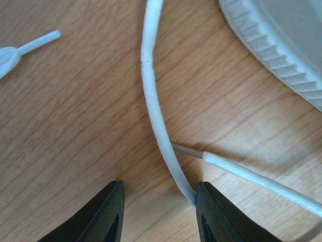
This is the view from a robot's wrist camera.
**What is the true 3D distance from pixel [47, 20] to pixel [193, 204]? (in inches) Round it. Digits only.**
4

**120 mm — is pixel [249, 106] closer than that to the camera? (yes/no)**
yes

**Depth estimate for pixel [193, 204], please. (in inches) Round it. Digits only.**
4

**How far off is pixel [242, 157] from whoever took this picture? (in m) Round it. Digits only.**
0.09

